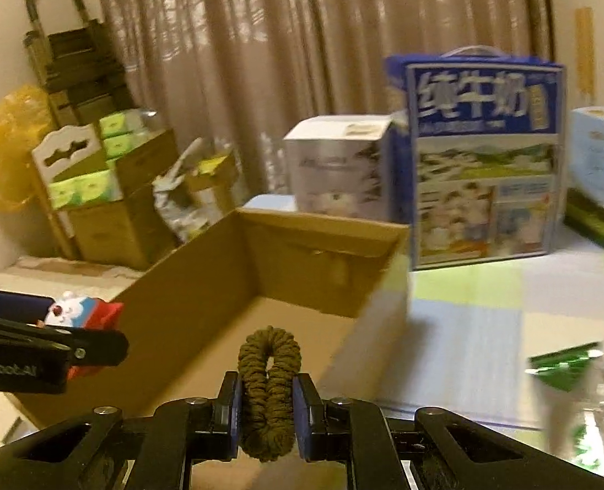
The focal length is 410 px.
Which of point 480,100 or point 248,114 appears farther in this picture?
point 248,114

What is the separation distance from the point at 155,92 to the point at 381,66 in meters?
1.060

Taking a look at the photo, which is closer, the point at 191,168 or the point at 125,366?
the point at 125,366

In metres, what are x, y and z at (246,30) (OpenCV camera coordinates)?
(-0.206, -0.869, 1.487)

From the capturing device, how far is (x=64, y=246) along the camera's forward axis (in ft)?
4.364

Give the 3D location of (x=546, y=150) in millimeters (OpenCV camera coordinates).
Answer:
(322, -130, 462)

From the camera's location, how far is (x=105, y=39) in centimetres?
170.6

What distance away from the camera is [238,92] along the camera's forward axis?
1.659 meters

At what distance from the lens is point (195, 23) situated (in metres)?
1.526

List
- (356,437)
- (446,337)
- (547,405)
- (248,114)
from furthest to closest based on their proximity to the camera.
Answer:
(248,114)
(446,337)
(547,405)
(356,437)

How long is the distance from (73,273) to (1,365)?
1323mm

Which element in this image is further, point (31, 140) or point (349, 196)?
point (31, 140)

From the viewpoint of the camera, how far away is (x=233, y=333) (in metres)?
0.477

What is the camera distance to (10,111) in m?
1.200

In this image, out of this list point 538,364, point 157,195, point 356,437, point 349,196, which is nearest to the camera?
point 356,437

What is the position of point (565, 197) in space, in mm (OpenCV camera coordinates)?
(443, -89, 588)

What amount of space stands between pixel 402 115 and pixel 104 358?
0.417 m

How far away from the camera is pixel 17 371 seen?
0.117 metres

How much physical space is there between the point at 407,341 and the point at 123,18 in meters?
1.976

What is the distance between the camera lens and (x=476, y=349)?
408mm

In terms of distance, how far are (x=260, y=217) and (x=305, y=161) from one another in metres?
0.125

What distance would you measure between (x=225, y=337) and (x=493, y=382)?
30.6 cm

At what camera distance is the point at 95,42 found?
1.655 meters
